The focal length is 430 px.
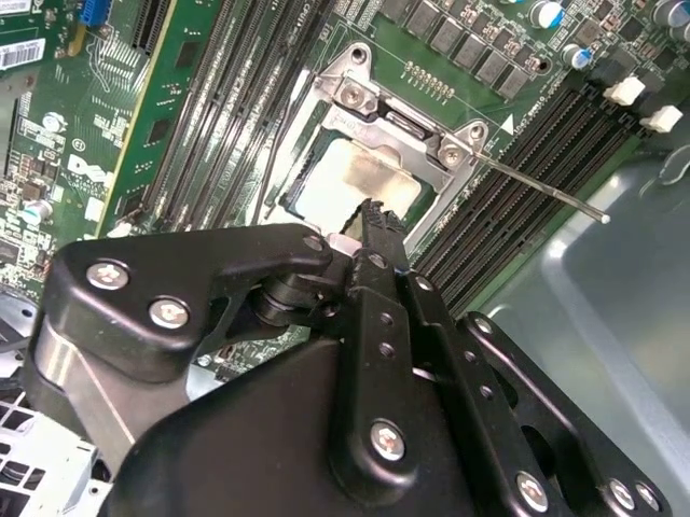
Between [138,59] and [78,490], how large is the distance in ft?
0.61

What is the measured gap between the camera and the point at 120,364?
0.214 ft

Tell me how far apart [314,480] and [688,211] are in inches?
6.47

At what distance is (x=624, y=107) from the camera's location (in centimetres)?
15.5

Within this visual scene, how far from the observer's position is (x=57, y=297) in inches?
2.54

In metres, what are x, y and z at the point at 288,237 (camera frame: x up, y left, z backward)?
(0.005, 0.014, -0.110)

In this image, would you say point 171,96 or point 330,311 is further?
point 171,96

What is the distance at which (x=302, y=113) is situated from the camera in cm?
16.7

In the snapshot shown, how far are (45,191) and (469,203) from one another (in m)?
0.19

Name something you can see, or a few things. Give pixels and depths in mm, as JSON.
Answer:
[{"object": "thin locking lever", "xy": [541, 187], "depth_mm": 183}]

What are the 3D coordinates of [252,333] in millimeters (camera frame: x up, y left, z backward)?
(-19, 22, -104)

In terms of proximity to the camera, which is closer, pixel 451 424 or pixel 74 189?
pixel 451 424

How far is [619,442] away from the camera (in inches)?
5.31

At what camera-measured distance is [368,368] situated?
0.245 feet

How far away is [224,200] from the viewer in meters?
0.19

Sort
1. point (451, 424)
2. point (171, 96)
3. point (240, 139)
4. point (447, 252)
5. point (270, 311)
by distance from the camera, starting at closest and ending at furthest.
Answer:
point (451, 424) < point (270, 311) < point (171, 96) < point (240, 139) < point (447, 252)

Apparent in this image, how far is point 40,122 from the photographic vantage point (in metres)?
0.17

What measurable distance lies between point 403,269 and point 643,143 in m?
0.12
